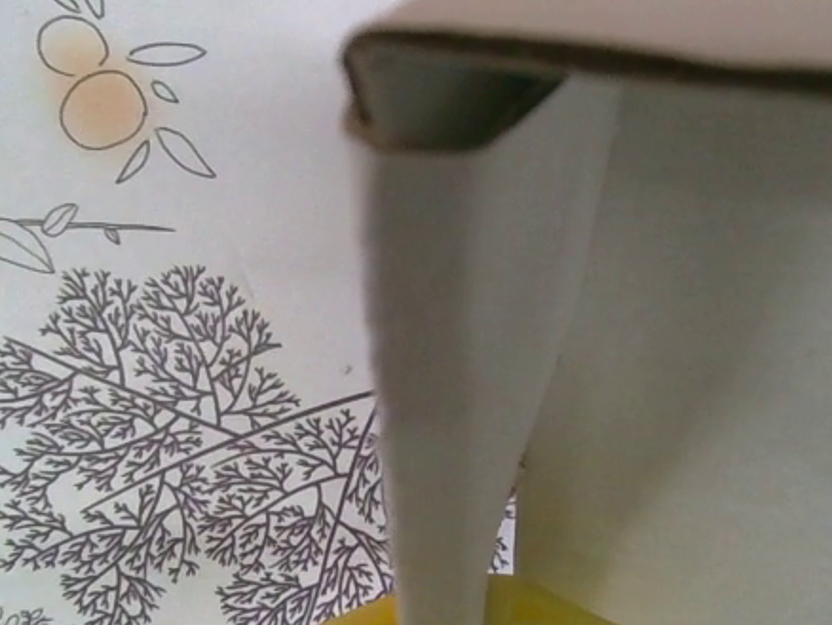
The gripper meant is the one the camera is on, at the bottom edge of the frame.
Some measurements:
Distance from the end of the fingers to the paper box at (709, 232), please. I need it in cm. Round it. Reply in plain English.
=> The gap from the gripper tips to the paper box at (709, 232) is around 6 centimetres.
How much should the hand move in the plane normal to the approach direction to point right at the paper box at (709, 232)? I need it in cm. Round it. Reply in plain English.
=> To center the paper box at (709, 232) on the tool axis, the gripper moves 4 centimetres right and 4 centimetres up.
